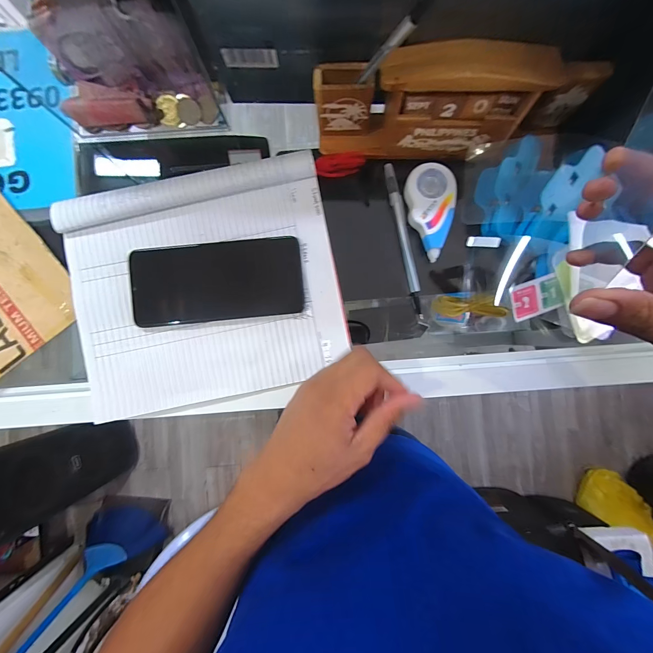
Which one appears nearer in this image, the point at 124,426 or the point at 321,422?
the point at 321,422

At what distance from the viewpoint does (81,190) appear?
12.40 inches

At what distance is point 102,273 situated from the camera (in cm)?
29.7

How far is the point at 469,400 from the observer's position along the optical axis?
4.382ft

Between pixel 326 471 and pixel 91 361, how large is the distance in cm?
24.3

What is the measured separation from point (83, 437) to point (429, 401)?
1292 millimetres

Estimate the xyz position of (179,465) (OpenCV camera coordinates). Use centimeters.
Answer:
(-64.6, 60.8, 135.2)

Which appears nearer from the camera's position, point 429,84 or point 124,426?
point 429,84

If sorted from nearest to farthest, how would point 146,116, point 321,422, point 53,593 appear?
point 321,422 → point 146,116 → point 53,593

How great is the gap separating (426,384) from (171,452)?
139.9 cm

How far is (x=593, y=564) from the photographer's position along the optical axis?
822 millimetres

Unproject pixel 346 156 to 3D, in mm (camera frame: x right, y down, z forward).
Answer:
(20, -166, 300)

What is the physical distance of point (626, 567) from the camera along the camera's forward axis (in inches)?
34.73

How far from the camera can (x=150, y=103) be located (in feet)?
0.948

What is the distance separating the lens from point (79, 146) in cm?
31.0

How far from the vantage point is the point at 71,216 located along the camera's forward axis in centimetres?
28.5

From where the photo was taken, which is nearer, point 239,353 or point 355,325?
point 239,353

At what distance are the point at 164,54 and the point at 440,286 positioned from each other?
40.0 cm

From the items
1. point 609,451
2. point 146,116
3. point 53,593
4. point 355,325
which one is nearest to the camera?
point 146,116

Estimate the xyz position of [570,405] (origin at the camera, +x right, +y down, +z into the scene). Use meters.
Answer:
(1.078, 0.350, 1.363)

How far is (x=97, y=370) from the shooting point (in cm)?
29.3

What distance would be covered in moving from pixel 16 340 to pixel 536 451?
5.522 feet

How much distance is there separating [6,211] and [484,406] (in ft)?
4.988
